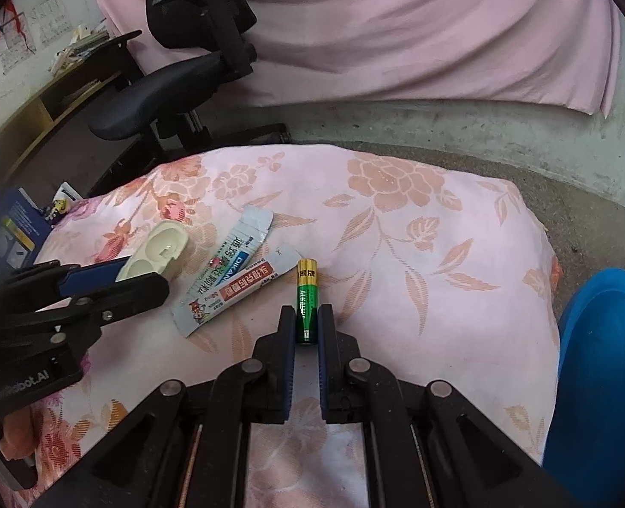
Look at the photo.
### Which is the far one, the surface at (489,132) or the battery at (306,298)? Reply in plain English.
Between the surface at (489,132) and the battery at (306,298), the more distant from the lens is the surface at (489,132).

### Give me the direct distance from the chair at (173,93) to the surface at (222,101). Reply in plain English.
The chair at (173,93) and the surface at (222,101) are 52.3 cm apart.

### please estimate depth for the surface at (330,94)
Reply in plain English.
Looking through the camera, the surface at (330,94) is about 76.2 cm away.

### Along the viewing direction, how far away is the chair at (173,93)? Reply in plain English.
The camera depth at the chair at (173,93) is 39.9 cm.

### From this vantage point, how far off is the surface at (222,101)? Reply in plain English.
From the lens, the surface at (222,101) is about 84.4 cm away.

